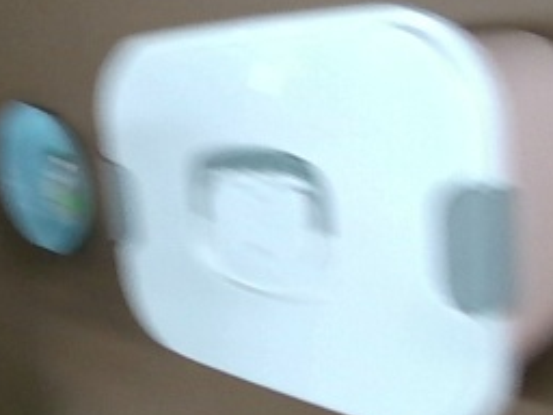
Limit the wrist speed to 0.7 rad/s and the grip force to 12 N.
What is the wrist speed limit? The wrist speed limit is 0.7 rad/s.
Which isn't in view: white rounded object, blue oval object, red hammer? Hammer
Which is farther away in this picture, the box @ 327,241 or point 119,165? point 119,165
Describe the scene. A white, rounded-square object with grey tabs at its sides and a raised shape in the middle fills most of the blurry view. A blue oval object sits to its left against a brown background. Something pinkish is partly visible at the right edge.
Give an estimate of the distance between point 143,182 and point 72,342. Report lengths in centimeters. 56.0
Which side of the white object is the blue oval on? Left
